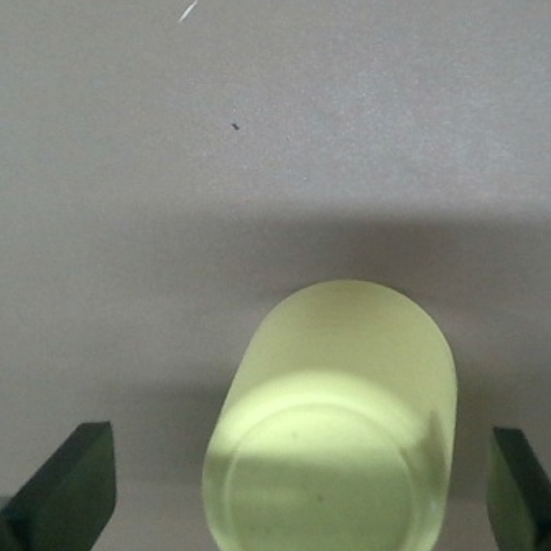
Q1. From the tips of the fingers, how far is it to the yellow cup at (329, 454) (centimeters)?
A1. 2.6

